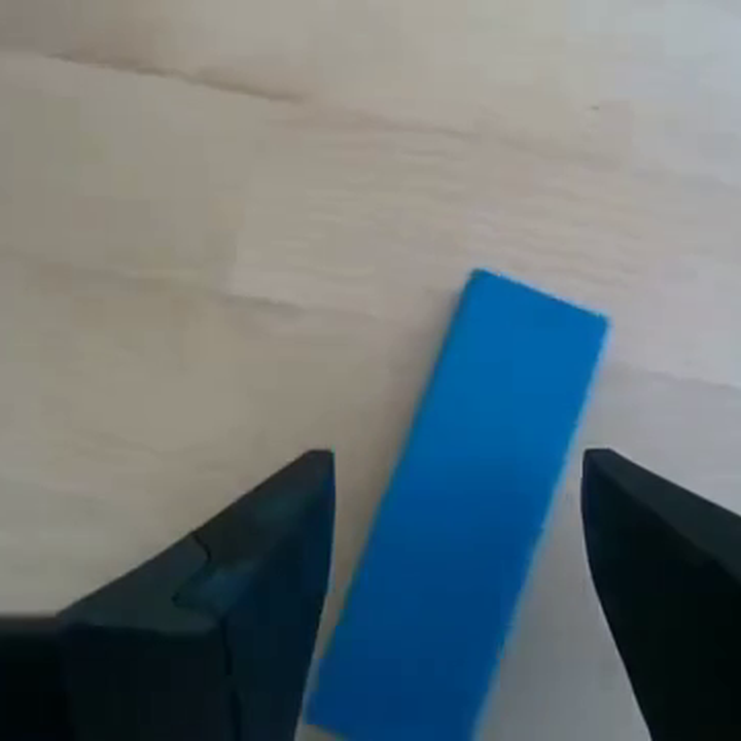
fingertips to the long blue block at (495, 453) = 26 mm
